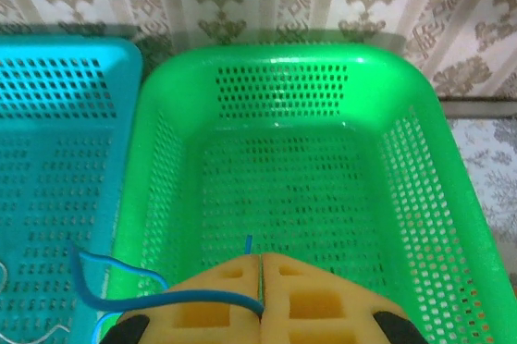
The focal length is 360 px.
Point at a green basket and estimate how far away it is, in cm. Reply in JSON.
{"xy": [317, 150], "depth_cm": 39.4}
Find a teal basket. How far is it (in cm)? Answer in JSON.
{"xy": [45, 104], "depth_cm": 38.6}
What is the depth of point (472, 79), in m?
0.435
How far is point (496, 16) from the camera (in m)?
0.354
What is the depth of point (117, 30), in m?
0.367
